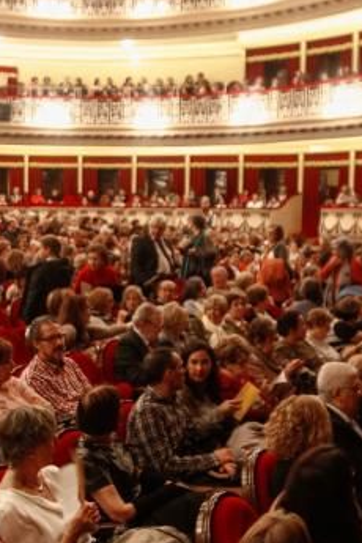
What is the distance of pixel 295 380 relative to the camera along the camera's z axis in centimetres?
502

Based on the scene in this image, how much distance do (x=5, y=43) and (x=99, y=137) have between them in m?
4.81

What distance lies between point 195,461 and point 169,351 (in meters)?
0.55

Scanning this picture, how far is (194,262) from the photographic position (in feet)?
31.5

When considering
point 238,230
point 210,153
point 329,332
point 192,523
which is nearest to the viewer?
point 192,523

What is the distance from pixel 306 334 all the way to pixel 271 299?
6.17ft

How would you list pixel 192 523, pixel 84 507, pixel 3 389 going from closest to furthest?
pixel 84 507
pixel 192 523
pixel 3 389

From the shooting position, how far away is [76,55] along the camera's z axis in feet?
83.0

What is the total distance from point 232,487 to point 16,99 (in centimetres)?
1973

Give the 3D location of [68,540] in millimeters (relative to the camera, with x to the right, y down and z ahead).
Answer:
(-369, 881, 2554)

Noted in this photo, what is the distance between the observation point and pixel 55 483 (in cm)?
297

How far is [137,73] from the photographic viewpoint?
25.6m

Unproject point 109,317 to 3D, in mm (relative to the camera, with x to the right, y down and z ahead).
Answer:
(-651, 413, 7080)

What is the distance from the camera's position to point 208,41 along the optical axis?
24.2m

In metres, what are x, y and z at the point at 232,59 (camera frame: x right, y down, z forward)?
(1.58, -6.64, 24.66)

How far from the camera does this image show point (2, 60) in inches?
970

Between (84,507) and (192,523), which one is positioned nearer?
(84,507)

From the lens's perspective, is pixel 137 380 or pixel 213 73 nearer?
pixel 137 380

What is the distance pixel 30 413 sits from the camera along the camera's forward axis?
9.23 ft

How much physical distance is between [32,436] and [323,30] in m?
21.5

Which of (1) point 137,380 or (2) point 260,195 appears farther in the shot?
(2) point 260,195

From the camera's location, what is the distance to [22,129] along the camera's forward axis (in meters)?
22.1

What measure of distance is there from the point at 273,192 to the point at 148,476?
20158mm
